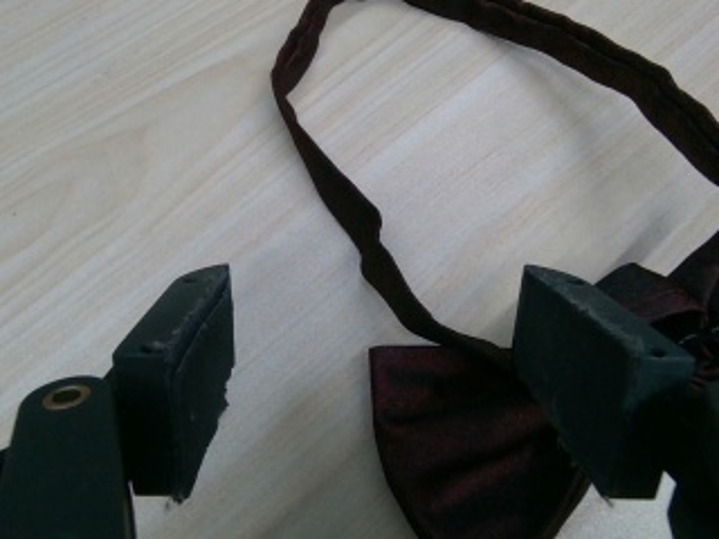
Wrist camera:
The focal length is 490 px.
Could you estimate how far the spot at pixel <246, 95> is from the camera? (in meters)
0.171 meters.
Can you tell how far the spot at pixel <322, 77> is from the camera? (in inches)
6.9 inches.
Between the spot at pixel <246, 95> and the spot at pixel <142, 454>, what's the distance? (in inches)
5.4 inches.
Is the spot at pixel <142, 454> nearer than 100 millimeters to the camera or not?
Yes.
